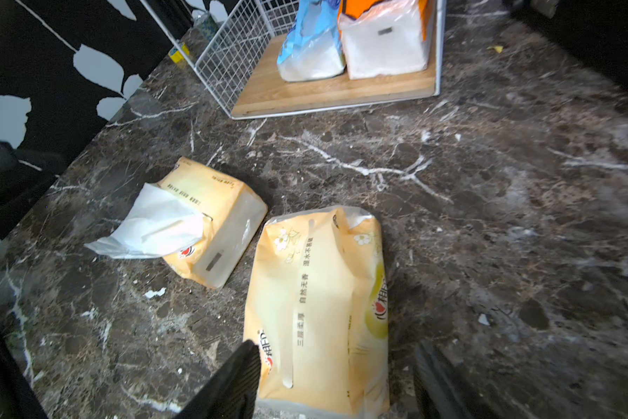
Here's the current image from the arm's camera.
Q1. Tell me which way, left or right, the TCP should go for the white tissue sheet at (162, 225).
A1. Left

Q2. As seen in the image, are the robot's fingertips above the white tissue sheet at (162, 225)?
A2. No

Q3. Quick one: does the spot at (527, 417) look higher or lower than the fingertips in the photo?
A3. Lower

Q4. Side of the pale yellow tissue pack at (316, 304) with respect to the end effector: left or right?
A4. Left

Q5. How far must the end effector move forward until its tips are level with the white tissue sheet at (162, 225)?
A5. Around 12.7cm

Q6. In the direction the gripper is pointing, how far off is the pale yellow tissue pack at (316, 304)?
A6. Around 4.0cm

